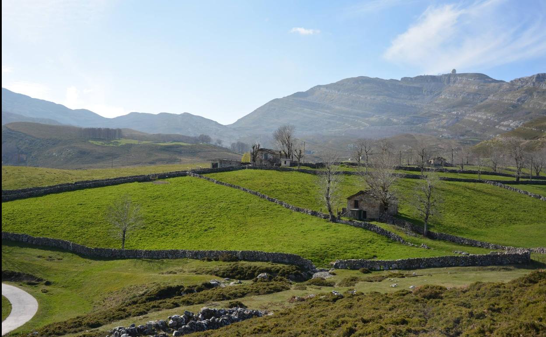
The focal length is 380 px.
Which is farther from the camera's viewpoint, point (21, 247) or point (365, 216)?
point (365, 216)

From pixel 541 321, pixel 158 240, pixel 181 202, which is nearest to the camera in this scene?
pixel 541 321

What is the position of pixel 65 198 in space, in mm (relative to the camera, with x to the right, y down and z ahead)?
(-40463, 5939, 73812)

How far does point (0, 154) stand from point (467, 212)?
260 feet

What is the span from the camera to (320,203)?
243 feet

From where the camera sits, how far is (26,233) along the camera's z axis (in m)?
58.2

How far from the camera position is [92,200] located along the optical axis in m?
72.9

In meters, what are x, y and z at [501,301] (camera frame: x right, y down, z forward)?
(13.80, 8.06, 22.86)

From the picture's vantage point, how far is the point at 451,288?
90.5 feet

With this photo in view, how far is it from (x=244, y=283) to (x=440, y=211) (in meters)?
48.8

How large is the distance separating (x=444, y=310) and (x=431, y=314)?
2.80 ft

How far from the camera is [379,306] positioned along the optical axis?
26.5 m

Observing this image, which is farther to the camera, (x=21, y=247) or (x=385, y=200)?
(x=385, y=200)

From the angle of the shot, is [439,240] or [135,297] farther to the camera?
[439,240]

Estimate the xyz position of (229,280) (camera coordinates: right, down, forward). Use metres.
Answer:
(-4.71, 12.22, 41.31)

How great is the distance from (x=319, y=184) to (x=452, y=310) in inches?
2229

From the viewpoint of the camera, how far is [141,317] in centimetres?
3067

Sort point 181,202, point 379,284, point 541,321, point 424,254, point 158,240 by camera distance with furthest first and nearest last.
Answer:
point 181,202 → point 158,240 → point 424,254 → point 379,284 → point 541,321

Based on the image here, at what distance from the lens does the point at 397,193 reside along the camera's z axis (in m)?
79.9

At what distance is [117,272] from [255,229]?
21765 mm

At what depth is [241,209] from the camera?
68.8 metres

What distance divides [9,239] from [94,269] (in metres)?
18.1

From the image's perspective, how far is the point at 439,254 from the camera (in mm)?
47688
